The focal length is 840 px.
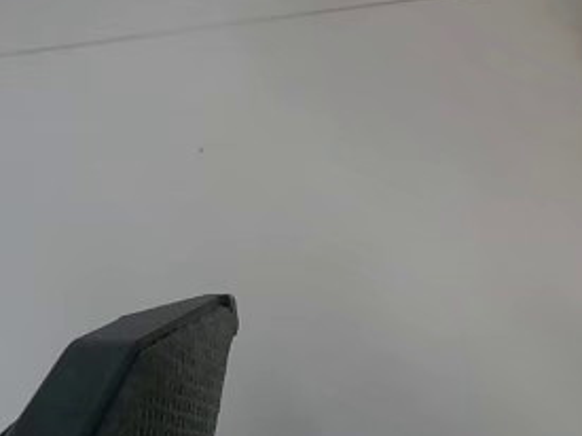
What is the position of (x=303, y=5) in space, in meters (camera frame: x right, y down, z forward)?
(0.005, -0.073, 0.297)

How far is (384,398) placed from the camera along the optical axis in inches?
5.87

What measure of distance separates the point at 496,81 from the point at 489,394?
12.5 centimetres

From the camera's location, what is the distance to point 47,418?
0.234ft

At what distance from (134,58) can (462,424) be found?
6.70 inches

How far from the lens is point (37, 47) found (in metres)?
0.278

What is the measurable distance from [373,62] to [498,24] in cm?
5.0

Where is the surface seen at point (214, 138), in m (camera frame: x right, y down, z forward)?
(-0.019, -0.021, 0.229)

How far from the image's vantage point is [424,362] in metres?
0.156

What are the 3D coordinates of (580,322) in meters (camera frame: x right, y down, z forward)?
(0.059, 0.021, 0.163)

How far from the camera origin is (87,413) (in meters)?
0.071

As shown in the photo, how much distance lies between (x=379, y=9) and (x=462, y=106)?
2.76 inches

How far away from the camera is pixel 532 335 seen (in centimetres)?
16.1

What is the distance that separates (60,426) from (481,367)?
0.101 meters

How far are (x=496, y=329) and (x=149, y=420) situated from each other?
99 millimetres

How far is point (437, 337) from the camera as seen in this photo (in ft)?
0.529

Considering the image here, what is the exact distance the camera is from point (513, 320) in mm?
164

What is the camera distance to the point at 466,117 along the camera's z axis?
9.13 inches
